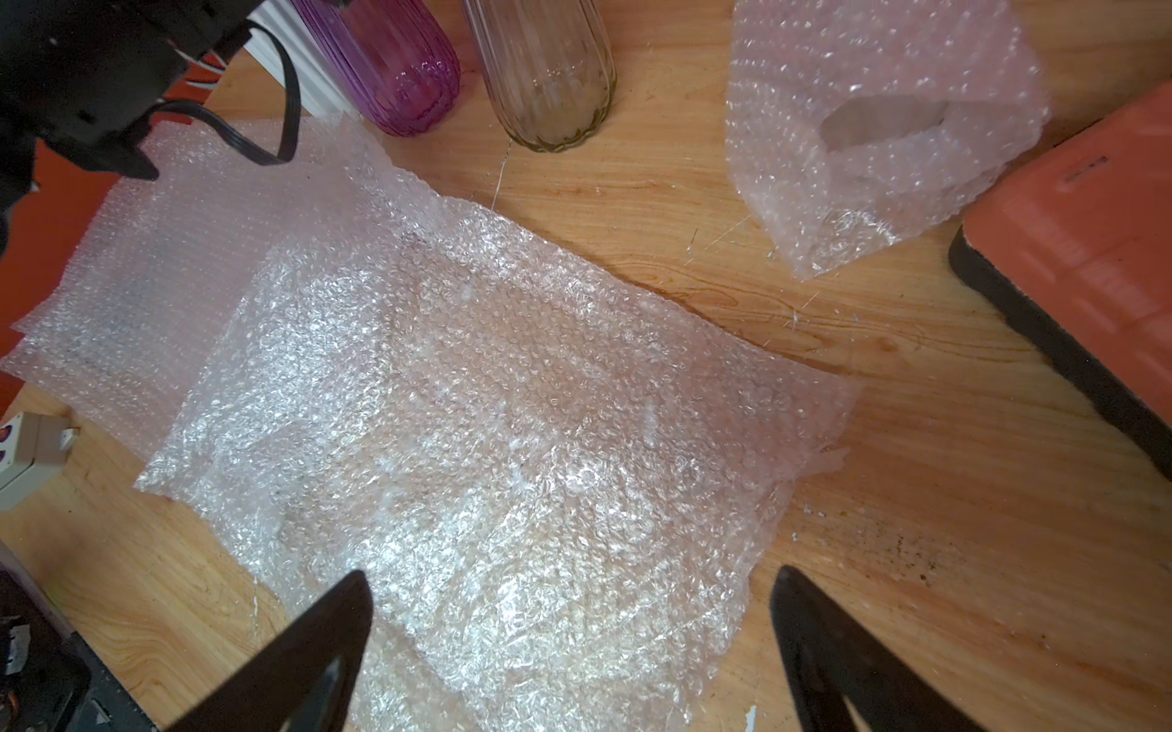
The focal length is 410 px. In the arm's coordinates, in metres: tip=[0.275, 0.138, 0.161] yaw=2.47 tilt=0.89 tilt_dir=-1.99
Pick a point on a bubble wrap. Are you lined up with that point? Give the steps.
Bubble wrap: pixel (937, 62)
Spot straight below the gripper: (656, 562)
Error right in the picture ≈ 0.124 m
Error up in the picture ≈ 0.155 m
Picture right, in the arm's axes = (cos(yaw), sin(yaw)) = (cos(2.47), sin(2.47)) = (-0.783, 0.622)
Picture up, in the arm's axes = (-sin(yaw), cos(yaw)) = (-0.622, -0.783)
Move = error right * picture right + error up * picture up = 0.124 * (-0.783, 0.622) + 0.155 * (-0.622, -0.783) = (-0.194, -0.044) m
New position = tip + move = (0.275, 0.138) + (-0.194, -0.044) = (0.081, 0.094) m
Distance to move = sqrt((-0.194)^2 + (-0.044)^2) = 0.199 m
Lined up (within 0.02 m)? 0.199 >= 0.02, so no
